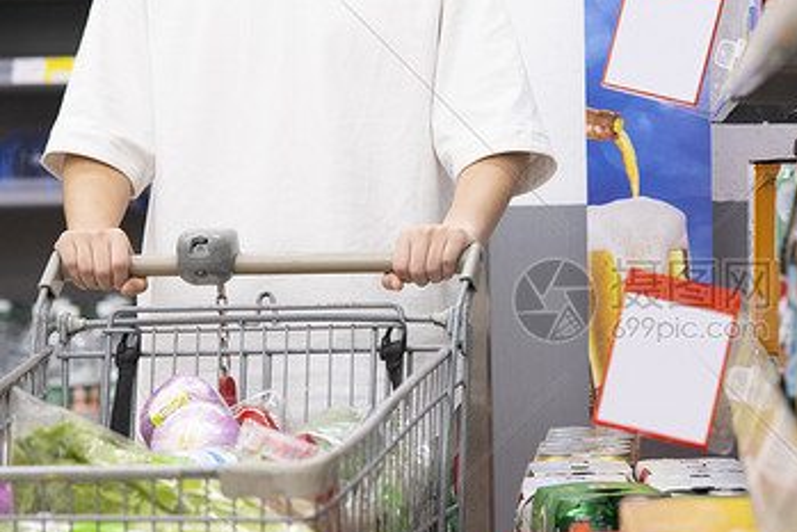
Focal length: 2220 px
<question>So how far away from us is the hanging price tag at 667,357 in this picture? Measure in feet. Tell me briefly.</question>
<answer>I'd estimate 9 ft.</answer>
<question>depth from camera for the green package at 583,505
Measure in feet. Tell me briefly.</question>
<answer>Approximately 10 ft.</answer>
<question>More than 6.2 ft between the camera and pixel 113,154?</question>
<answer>Yep</answer>
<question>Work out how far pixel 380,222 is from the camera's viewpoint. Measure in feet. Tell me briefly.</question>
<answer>10 ft, roughly.</answer>
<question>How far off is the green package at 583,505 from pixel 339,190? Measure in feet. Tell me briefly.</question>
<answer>Best guess: 2 ft.</answer>
